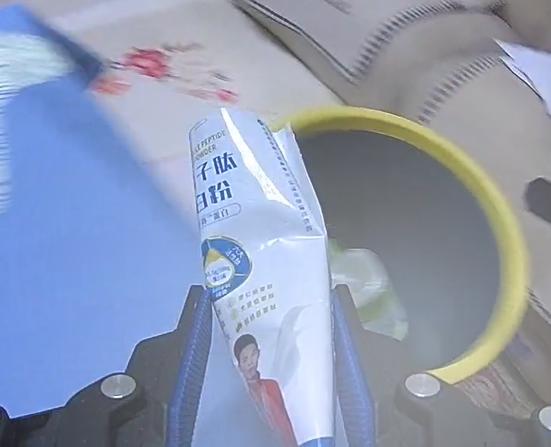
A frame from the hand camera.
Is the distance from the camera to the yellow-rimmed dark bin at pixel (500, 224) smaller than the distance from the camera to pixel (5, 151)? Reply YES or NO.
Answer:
NO
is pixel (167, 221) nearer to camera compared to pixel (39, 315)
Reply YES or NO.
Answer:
NO
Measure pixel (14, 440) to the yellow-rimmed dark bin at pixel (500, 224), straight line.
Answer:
0.355 m
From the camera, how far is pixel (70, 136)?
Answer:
0.239 m
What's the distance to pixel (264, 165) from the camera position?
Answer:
0.138 m
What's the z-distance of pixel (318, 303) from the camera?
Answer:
0.117 m
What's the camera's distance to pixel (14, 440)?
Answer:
0.064 m
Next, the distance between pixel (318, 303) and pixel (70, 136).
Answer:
0.192 m
